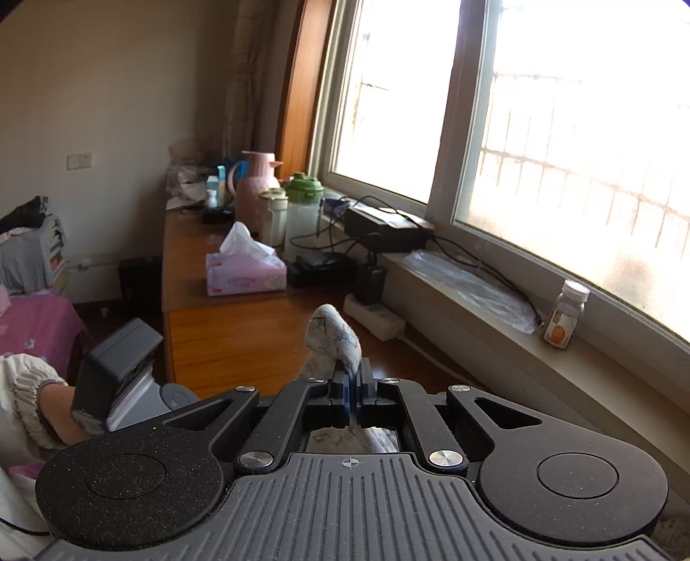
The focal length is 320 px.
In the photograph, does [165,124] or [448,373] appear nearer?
[448,373]

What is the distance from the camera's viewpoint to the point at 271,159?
2.882 feet

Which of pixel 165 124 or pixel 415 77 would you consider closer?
pixel 415 77

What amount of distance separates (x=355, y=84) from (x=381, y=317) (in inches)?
33.64

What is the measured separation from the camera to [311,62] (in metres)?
1.01

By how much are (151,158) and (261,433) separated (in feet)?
6.20

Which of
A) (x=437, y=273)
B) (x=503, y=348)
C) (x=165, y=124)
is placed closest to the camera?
(x=503, y=348)

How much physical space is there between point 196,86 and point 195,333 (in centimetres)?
159.8

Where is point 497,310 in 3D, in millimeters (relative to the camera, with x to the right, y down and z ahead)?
(212, 31, 440)

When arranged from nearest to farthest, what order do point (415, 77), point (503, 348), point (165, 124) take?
point (503, 348), point (415, 77), point (165, 124)

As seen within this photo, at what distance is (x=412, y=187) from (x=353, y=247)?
0.26 meters

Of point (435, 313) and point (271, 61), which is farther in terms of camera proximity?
point (271, 61)

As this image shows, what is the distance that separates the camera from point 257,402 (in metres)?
0.08

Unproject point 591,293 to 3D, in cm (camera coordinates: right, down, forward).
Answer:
(35.1, 0.7, 38.2)

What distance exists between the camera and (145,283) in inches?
61.21

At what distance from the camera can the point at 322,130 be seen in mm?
1117

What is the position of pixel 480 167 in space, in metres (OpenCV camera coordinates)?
(0.250, -0.238, 0.569)

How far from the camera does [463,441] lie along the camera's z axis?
0.07m

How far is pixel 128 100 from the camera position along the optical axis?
47.83 inches

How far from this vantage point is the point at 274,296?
2.047 feet

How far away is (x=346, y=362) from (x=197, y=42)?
1985 mm

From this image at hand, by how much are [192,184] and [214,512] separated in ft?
4.95

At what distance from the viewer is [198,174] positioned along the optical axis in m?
1.36
